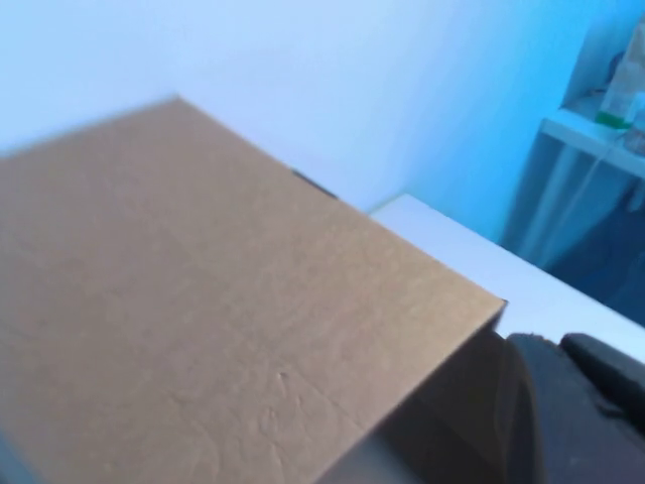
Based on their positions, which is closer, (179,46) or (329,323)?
(329,323)

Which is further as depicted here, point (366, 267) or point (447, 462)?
point (447, 462)

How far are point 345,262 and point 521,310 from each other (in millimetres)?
454

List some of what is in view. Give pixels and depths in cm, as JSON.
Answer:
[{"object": "shelf", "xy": [583, 124], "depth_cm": 124.6}]

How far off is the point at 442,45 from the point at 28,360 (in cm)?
68.8

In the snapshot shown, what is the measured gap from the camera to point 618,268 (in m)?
1.87

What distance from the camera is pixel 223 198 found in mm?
469

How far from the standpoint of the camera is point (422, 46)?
81.5 cm

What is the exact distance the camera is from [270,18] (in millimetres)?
610

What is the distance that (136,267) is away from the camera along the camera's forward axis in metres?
0.41

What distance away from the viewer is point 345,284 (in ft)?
1.34

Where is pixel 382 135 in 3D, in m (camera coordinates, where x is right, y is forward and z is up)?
(0.080, 0.859, 0.157)

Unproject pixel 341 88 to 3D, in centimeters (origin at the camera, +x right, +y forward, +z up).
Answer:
(1.9, 74.2, 19.3)

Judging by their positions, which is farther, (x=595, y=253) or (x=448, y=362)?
(x=595, y=253)

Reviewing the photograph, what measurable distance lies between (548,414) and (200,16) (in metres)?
0.54

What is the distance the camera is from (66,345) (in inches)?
13.98

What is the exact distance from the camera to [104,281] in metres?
0.39

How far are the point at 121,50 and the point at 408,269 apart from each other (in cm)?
30.5
